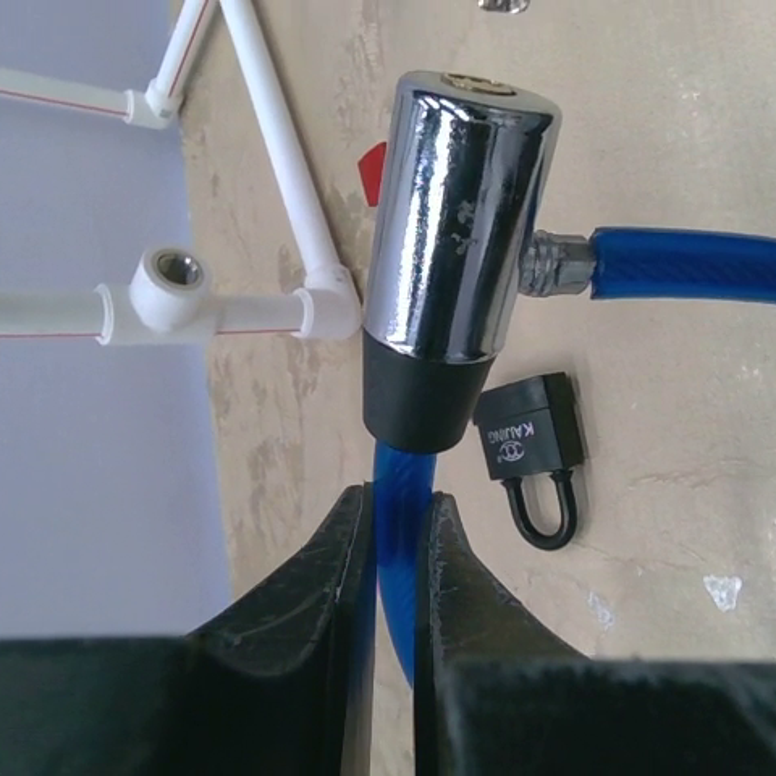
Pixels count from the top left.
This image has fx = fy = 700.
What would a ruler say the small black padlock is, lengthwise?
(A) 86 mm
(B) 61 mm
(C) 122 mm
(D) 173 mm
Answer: (A)
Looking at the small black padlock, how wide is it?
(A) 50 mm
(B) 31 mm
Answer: (A)
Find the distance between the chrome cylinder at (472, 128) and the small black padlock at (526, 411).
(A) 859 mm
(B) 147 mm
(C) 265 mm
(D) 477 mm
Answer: (C)
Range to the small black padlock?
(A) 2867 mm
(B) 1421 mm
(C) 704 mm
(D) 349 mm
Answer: (D)
